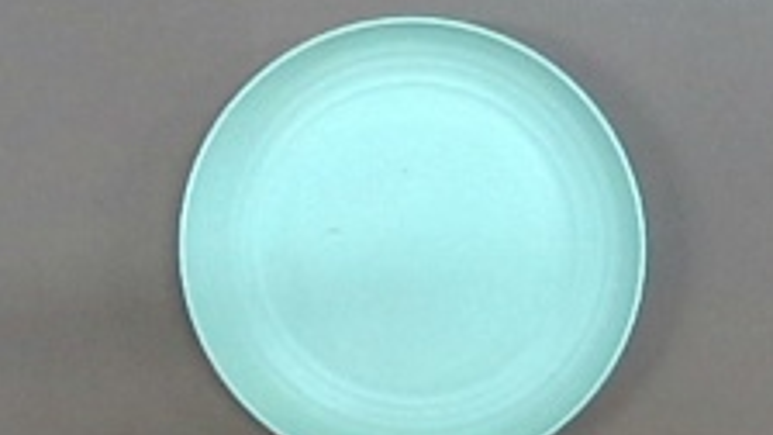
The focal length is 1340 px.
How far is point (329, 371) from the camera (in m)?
0.663
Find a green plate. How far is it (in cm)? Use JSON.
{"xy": [408, 201], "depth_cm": 65.2}
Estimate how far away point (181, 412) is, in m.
0.676
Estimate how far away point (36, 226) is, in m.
0.664
